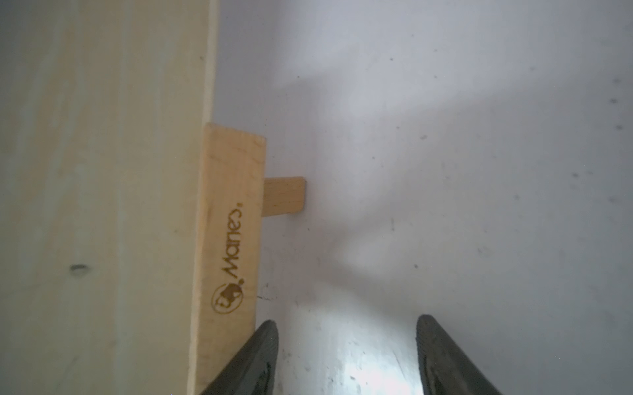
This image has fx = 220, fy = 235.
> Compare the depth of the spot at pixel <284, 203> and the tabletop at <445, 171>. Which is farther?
The spot at pixel <284, 203>.
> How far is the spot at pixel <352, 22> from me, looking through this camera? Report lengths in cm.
11.8cm.
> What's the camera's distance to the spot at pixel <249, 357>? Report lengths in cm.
7.0cm.
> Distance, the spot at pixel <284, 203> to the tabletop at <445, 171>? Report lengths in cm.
8.0cm.
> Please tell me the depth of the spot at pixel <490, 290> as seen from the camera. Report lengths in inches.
3.4in.
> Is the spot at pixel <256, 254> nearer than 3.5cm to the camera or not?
No.
